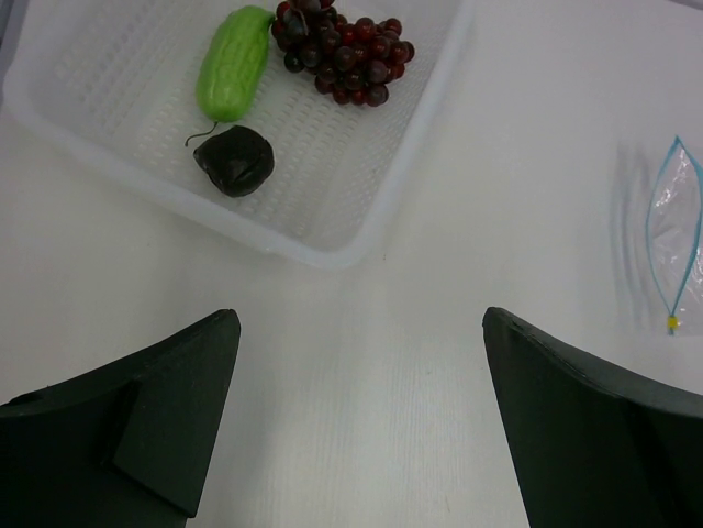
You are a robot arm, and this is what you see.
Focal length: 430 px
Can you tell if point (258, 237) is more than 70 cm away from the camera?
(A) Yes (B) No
(B) No
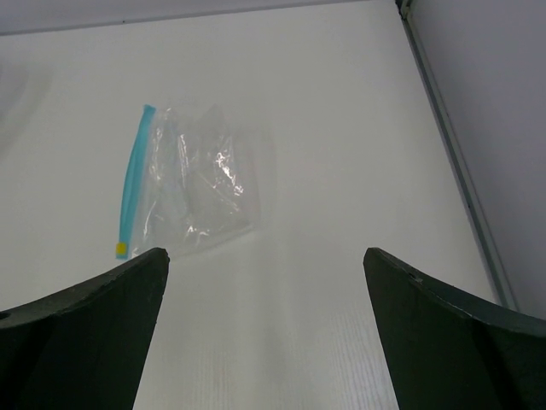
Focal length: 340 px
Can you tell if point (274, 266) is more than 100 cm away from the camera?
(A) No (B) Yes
(A) No
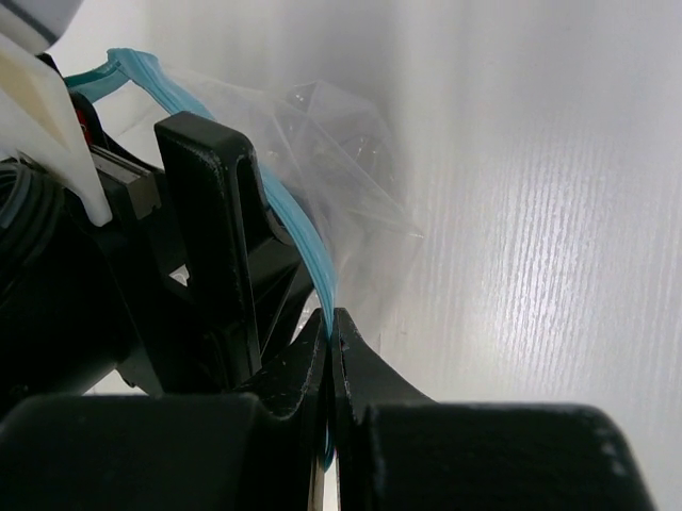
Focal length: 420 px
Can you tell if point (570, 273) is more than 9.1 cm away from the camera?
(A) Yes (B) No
(A) Yes
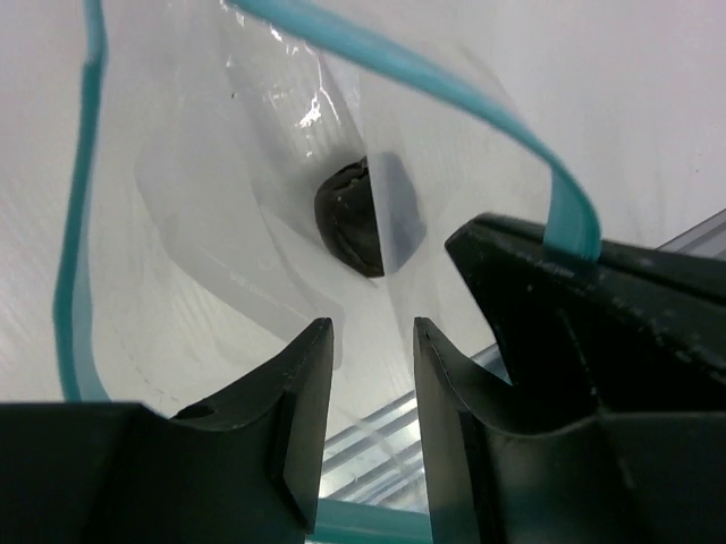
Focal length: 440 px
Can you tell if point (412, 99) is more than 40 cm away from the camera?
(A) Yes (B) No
(B) No
